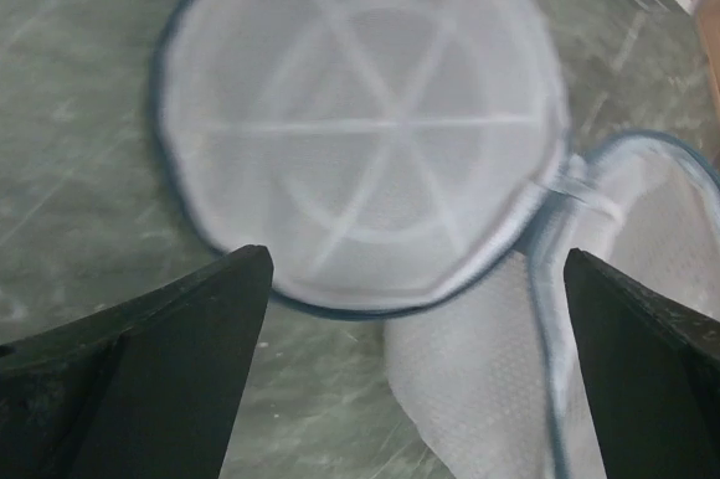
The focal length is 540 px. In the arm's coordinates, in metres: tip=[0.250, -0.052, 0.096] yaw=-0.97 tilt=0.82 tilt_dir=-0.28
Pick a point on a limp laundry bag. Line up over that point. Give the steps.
Limp laundry bag: pixel (360, 123)
Spot straight below the gripper: (312, 188)
Gap right in the picture ~ 0.021 m
Gap up in the picture ~ 0.021 m
Picture right, in the arm's axes = (cos(yaw), sin(yaw)) = (cos(-0.97), sin(-0.97)) = (0.565, -0.825)
Picture up, in the arm's axes = (-sin(yaw), cos(yaw)) = (0.825, 0.565)
Move = gap right * picture right + gap up * picture up = 0.021 * (0.565, -0.825) + 0.021 * (0.825, 0.565) = (0.029, -0.005) m
Goal = tip + move = (0.250, -0.052) + (0.029, -0.005) = (0.279, -0.057) m
Distance to move = sqrt(0.029**2 + (-0.005)**2) = 0.029 m
Lined up before moving (within 0.02 m)? 0.029 >= 0.02, so no
